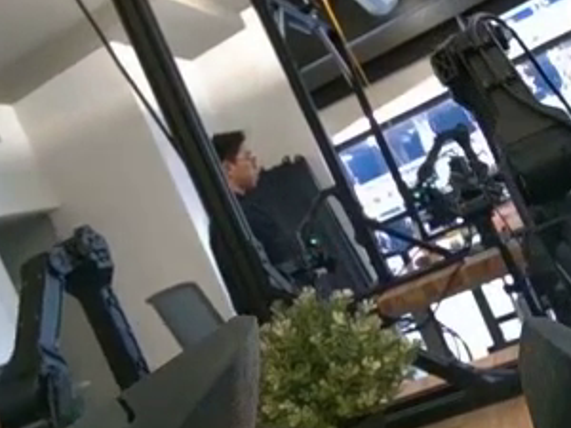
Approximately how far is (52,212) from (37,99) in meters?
0.78

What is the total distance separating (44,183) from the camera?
4.48 meters

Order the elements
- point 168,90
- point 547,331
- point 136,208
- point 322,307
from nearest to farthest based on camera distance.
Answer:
point 547,331, point 322,307, point 168,90, point 136,208

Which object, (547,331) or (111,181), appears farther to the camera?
(111,181)

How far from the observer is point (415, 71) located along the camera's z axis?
4369 mm

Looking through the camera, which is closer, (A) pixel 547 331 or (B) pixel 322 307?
(A) pixel 547 331

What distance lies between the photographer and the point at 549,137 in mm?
504

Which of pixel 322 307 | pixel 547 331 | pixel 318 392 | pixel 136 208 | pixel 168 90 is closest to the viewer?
pixel 547 331

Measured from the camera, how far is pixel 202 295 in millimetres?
2932

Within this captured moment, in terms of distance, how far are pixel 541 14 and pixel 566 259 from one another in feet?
13.82

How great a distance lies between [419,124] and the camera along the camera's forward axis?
415.9cm

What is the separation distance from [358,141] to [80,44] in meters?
1.93

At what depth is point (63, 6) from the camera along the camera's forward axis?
3884 mm

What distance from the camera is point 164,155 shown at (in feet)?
13.45

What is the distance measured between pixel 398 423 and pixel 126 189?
364.7 centimetres

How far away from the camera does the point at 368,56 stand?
14.685 ft

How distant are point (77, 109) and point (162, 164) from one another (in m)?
0.75

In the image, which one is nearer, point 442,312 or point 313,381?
point 313,381

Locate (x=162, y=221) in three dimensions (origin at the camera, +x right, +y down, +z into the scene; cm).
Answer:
(-78.0, 5.1, 410.0)

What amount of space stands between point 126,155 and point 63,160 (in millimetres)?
496

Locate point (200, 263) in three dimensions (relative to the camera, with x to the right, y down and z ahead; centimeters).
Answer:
(-52.5, 31.5, 399.2)

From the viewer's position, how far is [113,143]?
13.888ft

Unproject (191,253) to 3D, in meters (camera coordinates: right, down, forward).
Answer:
(-0.588, 0.256, 4.020)
